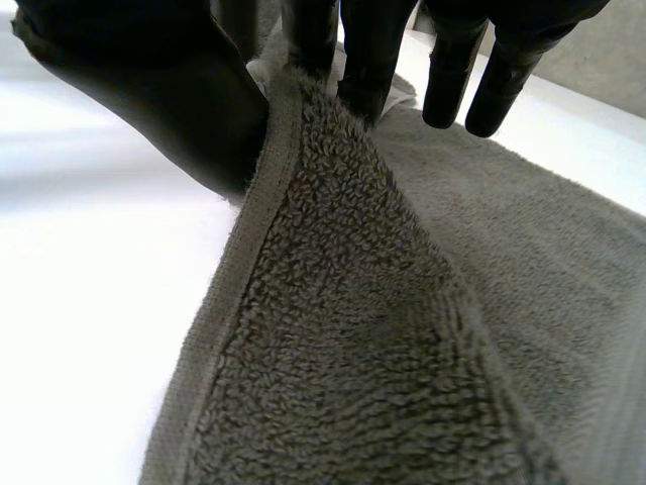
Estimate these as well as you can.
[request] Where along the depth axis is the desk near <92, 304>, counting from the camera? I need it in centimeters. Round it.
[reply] 17
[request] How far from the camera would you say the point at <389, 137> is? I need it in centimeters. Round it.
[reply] 30
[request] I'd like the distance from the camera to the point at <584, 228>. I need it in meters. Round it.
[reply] 0.27
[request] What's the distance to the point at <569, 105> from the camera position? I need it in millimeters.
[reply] 585
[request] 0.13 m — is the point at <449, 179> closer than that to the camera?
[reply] no
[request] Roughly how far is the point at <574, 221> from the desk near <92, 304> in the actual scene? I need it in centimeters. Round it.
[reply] 30
